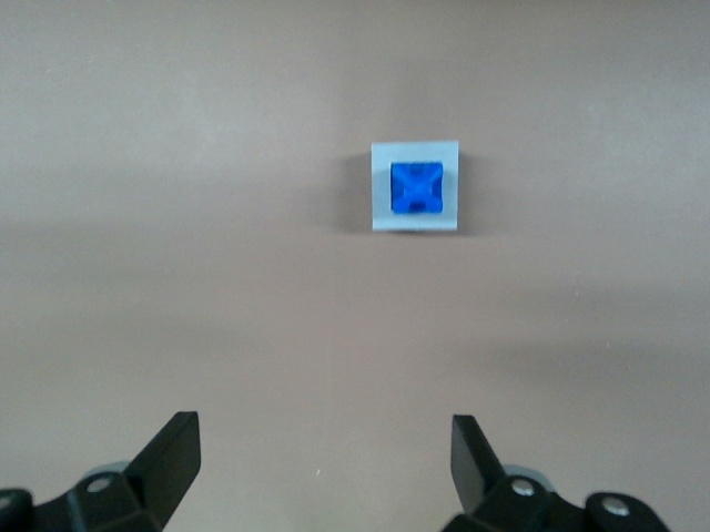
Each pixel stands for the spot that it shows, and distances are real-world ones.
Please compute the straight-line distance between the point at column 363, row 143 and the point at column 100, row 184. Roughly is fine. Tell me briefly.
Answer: roughly 0.35 m
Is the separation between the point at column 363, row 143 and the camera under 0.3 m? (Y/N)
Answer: N
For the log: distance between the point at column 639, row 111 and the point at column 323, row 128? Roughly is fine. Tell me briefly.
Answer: About 0.37 m.
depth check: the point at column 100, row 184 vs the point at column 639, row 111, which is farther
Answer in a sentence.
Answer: The point at column 100, row 184 lies farther out.
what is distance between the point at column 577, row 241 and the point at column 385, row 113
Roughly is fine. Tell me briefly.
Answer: Roughly 0.28 m in a straight line.
